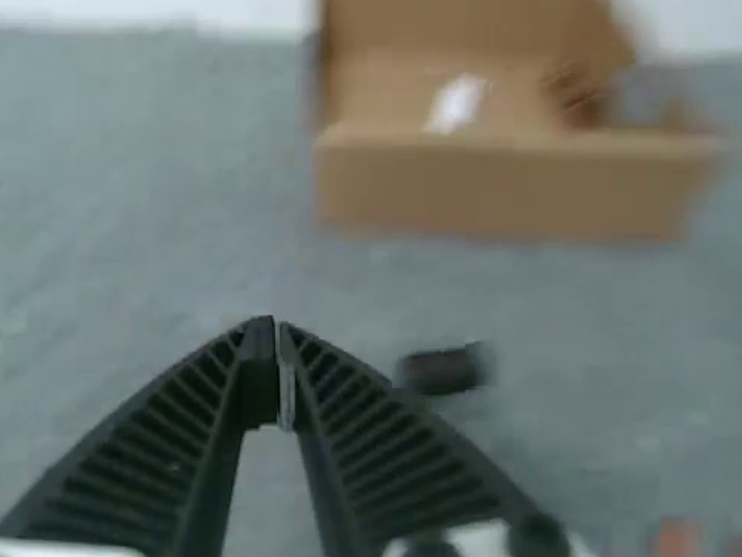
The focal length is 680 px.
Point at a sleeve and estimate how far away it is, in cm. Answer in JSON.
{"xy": [440, 370], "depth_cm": 27.7}
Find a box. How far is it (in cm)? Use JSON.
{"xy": [502, 180], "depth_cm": 32.6}
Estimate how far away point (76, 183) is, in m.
0.367
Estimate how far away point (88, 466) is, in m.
0.091
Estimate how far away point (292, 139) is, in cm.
40.2
